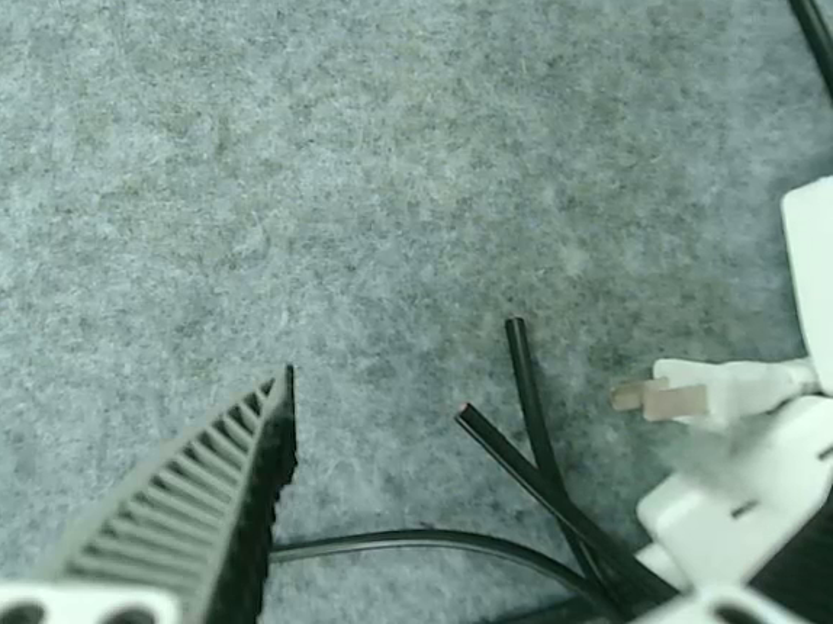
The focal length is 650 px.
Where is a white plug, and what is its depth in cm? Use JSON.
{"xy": [732, 385], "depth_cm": 13.9}
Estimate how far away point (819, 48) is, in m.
0.16
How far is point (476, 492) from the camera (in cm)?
15.6
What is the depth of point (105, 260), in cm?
17.0
